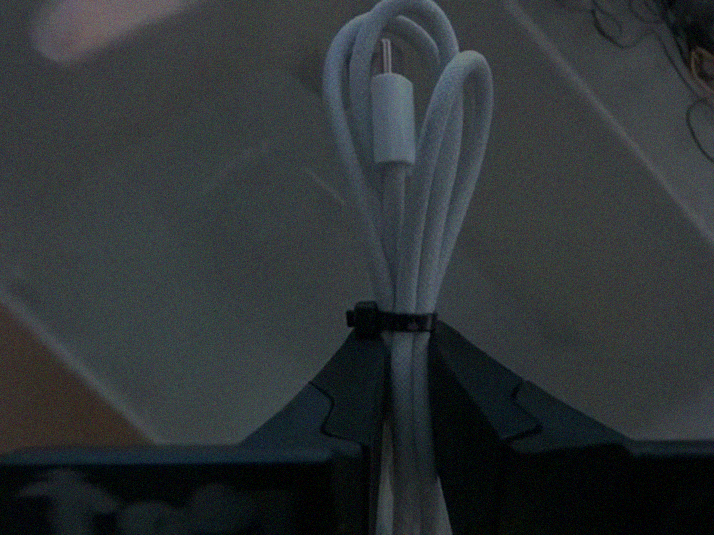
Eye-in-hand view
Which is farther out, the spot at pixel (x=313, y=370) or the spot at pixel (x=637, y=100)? the spot at pixel (x=637, y=100)
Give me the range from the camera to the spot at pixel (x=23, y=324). 5.4 inches
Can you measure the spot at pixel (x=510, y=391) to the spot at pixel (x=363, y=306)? 1.4 inches
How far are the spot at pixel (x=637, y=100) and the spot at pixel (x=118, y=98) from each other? 84.2 inches
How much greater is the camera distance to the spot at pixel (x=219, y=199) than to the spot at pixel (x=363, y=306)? 2.6 inches
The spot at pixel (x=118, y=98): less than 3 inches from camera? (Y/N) N
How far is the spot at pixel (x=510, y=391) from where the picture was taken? 2.8 inches
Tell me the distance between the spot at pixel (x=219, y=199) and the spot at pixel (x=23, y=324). 2.7 inches
